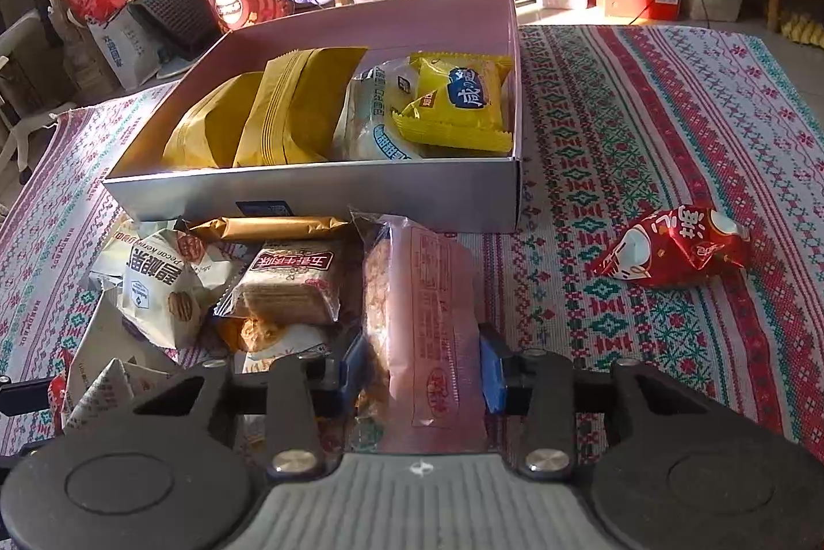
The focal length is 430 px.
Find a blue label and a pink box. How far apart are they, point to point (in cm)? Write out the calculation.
Blue label: at (466, 93), depth ~ 21.0 cm
Pink box: at (463, 194), depth ~ 17.6 cm
Gap in the image plane ~ 5.6 cm
Depth gap = 21.0 - 17.6 = 3.4 cm
Total distance = sqrt(gap in the image plane**2 + depth gap**2) = sqrt(5.6**2 + 3.4**2) = 6.6 cm
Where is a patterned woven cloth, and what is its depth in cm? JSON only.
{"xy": [639, 119], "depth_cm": 23.0}
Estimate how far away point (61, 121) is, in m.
0.38
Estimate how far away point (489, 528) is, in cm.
4.4
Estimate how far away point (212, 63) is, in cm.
30.6
